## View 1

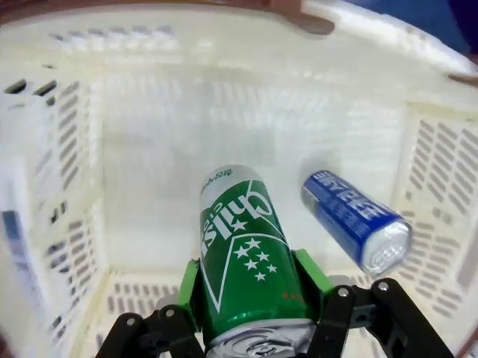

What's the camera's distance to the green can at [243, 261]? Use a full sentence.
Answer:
The distance from the camera to the green can at [243, 261] comes out to 11.7cm.
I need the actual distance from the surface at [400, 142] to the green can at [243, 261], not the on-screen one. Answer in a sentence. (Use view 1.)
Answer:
Between the surface at [400, 142] and the green can at [243, 261], the distance is 29.6cm.
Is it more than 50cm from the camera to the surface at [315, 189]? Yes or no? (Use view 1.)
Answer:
No
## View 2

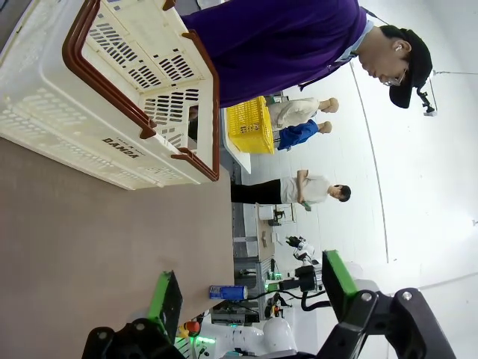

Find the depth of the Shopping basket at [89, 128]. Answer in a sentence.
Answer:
In camera coordinates, the Shopping basket at [89, 128] has a depth of 24.1cm.
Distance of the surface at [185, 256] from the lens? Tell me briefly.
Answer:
The surface at [185, 256] is at a depth of 67.8cm.
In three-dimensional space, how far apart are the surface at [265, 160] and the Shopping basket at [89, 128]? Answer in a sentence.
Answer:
Measured point to point, the surface at [265, 160] and the Shopping basket at [89, 128] are 343.4cm apart.
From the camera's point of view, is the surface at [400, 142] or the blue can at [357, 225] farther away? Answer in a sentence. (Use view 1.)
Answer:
Between the blue can at [357, 225] and the surface at [400, 142], the more distant from the lens is the surface at [400, 142].
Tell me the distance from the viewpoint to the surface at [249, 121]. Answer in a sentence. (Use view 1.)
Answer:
The picture puts the surface at [249, 121] at a depth of 26.3cm.
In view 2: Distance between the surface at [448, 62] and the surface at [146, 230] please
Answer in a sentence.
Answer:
The vector from the surface at [448, 62] to the surface at [146, 230] has a length of 446.3cm.
